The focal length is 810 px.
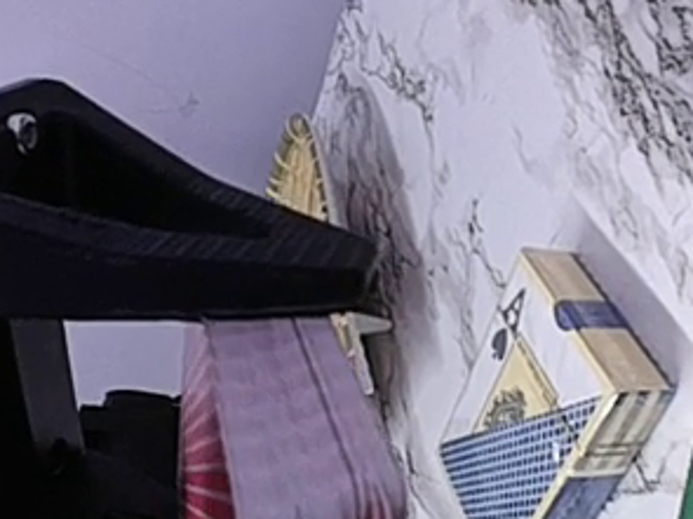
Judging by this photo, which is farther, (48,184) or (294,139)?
(294,139)

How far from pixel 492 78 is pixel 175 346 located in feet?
1.555

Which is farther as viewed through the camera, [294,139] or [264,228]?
[294,139]

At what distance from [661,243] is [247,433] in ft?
0.535

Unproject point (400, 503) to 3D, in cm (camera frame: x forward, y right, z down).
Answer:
(7.2, 0.5, 2.2)

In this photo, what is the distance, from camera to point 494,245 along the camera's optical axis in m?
0.301

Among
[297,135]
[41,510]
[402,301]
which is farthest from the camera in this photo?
[297,135]

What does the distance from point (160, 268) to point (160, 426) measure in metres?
0.398

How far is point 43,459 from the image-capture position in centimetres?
16.5

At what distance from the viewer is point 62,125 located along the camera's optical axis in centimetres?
13.3

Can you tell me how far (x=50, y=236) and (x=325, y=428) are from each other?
4.3cm

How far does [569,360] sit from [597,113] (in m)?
0.080

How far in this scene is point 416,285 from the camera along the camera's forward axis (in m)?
0.369

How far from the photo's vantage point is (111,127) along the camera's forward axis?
134mm

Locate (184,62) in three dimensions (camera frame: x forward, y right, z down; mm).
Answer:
(562, -117, -141)

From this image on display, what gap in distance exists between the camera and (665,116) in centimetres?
21.0

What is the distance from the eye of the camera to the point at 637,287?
8.59 inches

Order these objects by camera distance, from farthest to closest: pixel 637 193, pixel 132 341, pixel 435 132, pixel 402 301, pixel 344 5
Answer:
pixel 132 341
pixel 344 5
pixel 402 301
pixel 435 132
pixel 637 193

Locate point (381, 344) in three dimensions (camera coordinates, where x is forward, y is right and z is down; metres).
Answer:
(0.404, 0.018, 0.042)

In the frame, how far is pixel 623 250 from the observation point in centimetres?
22.6

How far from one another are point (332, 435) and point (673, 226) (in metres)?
0.156

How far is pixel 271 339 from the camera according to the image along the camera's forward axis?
0.100 metres

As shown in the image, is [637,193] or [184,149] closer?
[637,193]
